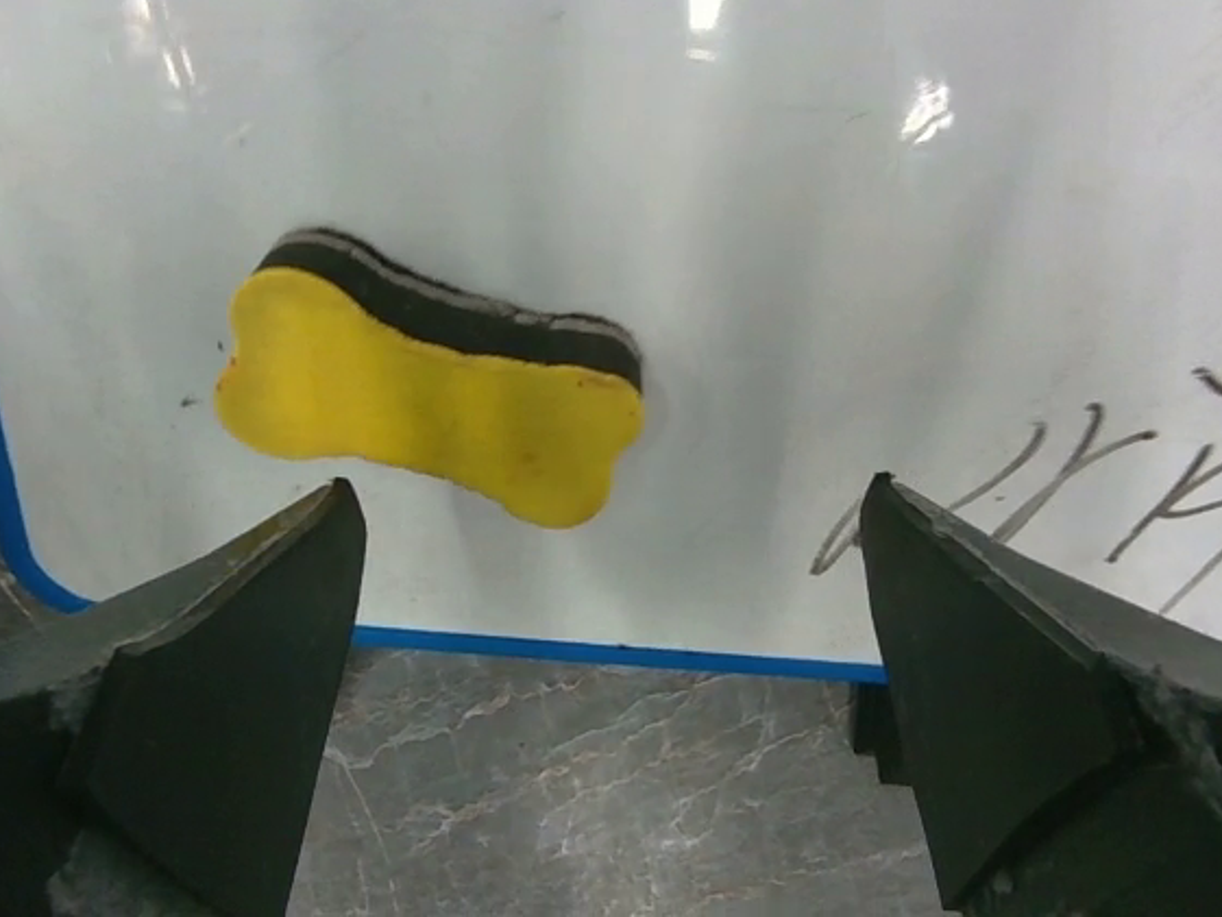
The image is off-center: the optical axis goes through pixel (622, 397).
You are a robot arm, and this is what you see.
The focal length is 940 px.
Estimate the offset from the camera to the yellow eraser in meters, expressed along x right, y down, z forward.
(-0.035, 0.000, 0.166)
